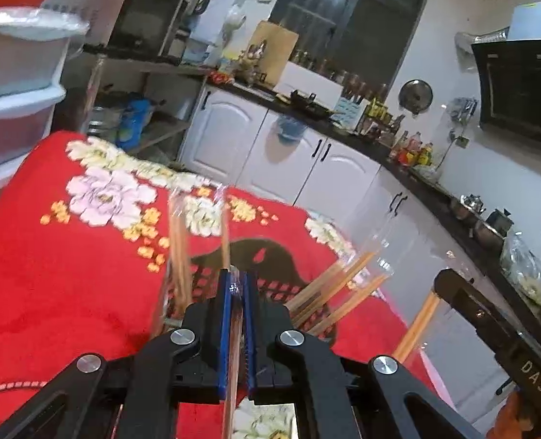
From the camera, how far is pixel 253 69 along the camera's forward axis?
190.7cm

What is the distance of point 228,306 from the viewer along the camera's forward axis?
97 mm

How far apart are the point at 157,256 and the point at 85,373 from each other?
1.233 ft

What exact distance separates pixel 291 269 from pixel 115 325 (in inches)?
8.10

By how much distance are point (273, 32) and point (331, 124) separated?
846 millimetres

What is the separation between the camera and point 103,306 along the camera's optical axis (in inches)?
11.77

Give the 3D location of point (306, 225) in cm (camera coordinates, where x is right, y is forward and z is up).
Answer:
(8.8, 72.3, -1.4)

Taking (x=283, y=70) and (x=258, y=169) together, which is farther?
(x=283, y=70)

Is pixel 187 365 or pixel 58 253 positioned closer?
pixel 187 365

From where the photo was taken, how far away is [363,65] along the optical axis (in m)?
2.124

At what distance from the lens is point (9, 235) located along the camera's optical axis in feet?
0.958

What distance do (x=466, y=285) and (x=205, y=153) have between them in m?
1.844

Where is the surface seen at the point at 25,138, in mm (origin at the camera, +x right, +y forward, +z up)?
(-548, 493, 182)

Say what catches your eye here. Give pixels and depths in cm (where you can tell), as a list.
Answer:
- cluttered dark counter [405, 151]: 199.8 cm
- black mesh holder [265, 286]
- red floral cloth [42, 277]: 27.8 cm

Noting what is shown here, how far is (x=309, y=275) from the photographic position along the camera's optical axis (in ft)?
1.830

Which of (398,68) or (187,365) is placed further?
(398,68)

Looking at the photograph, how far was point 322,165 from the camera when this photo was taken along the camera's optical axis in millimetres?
1853

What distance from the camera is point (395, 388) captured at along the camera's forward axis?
0.061 m
